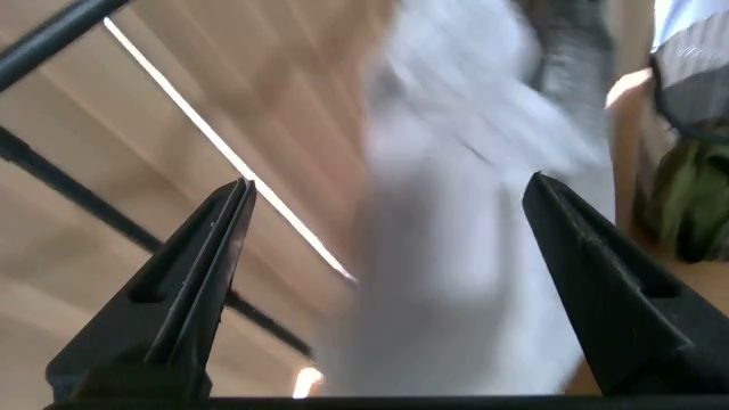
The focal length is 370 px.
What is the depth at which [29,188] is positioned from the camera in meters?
0.50

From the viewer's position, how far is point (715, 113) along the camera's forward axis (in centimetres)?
85.4

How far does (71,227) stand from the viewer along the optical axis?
544mm

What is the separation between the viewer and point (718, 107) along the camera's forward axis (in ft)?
2.79

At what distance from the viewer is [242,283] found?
79.1 cm

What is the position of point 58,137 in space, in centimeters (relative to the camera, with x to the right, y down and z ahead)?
(-40.5, -8.9, 49.2)

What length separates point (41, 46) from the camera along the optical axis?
1.031ft

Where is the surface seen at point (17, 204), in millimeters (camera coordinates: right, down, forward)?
(-463, 1, 495)

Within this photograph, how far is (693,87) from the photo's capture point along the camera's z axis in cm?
83.9

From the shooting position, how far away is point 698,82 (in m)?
0.84

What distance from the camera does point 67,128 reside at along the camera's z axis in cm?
49.2

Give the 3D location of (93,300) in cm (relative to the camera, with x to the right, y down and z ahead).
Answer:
(-44.5, 16.1, 61.1)

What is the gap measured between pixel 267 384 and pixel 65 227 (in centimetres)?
62.8
